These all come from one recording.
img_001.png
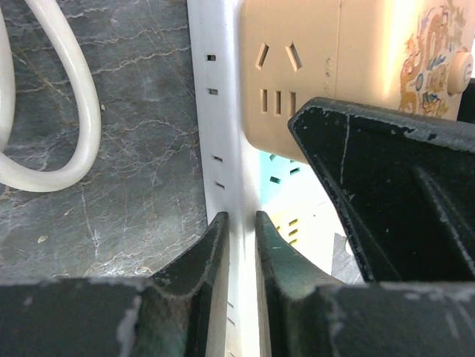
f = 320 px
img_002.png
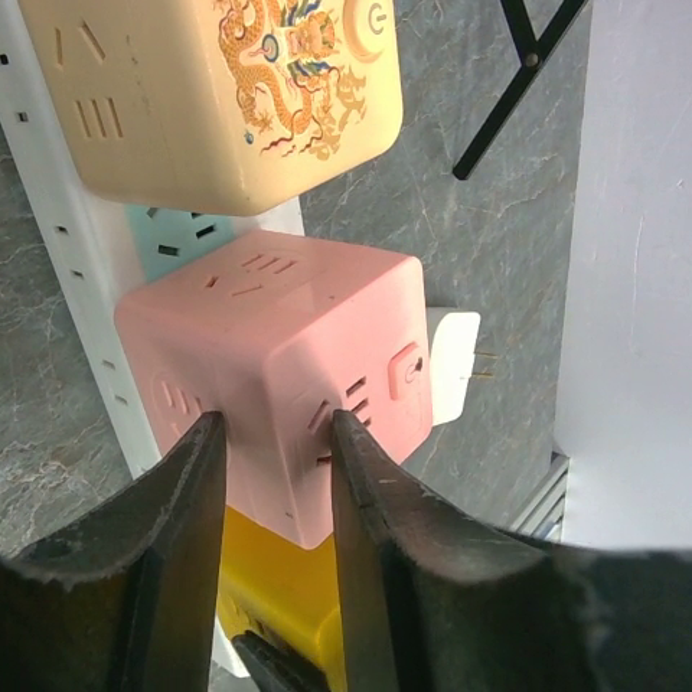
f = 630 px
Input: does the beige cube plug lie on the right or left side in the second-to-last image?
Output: Right.
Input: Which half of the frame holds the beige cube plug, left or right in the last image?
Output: Left.
